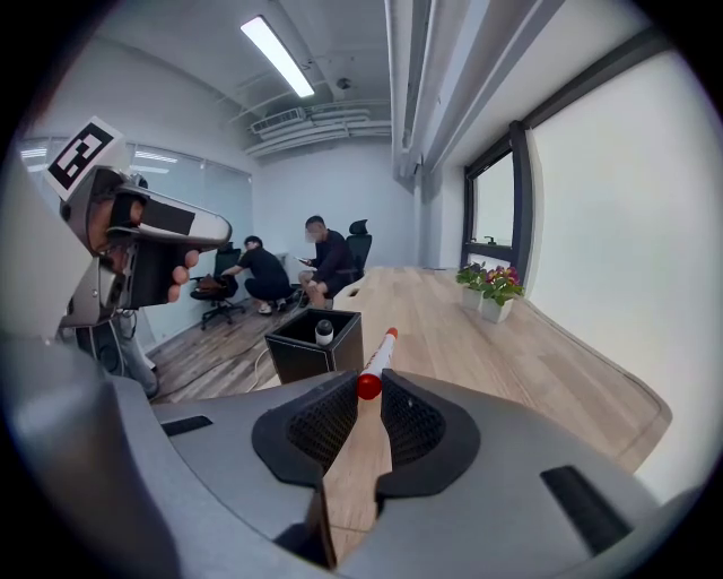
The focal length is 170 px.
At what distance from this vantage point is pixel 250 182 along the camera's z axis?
2572mm

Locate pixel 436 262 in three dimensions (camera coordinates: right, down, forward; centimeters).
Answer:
(77.9, -30.5, 191.6)

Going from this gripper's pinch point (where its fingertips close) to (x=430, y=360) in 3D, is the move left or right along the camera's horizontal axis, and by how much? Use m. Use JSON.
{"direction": "right", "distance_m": 0.119}

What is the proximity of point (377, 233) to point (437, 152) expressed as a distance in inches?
58.69

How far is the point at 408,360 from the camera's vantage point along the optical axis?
29.8cm

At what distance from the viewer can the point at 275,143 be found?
2.115 meters

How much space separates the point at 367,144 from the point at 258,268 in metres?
2.584

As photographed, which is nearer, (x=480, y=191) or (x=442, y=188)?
(x=480, y=191)

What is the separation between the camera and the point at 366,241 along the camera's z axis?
182.7cm

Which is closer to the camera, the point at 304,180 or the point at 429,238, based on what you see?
the point at 429,238

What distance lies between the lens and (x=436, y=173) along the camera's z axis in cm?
176.1

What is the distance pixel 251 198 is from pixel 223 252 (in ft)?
4.698

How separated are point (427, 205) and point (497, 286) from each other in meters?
2.268

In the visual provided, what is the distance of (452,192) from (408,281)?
136.8 cm

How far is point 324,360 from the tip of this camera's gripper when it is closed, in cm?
5.9

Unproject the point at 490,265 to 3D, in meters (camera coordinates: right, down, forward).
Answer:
(1.024, -0.202, 1.270)

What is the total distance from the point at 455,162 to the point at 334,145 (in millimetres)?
2146

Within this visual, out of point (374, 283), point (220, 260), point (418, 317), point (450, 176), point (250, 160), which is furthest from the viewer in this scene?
point (250, 160)

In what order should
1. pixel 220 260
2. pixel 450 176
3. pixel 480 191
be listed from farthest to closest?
pixel 220 260
pixel 450 176
pixel 480 191

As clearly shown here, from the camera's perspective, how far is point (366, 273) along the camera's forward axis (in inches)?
42.79

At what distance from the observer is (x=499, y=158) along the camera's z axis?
0.917m

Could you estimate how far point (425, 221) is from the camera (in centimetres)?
230.5

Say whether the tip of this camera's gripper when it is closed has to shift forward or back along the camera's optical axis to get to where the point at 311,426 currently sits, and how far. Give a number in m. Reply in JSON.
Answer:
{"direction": "back", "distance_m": 0.042}

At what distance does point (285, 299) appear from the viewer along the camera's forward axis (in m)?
2.438

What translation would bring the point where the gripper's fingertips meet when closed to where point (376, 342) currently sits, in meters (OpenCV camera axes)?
(0.021, 0.061, 0.252)

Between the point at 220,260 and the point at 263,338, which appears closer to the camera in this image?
the point at 263,338

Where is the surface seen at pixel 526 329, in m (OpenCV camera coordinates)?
(0.415, 0.108, 0.351)
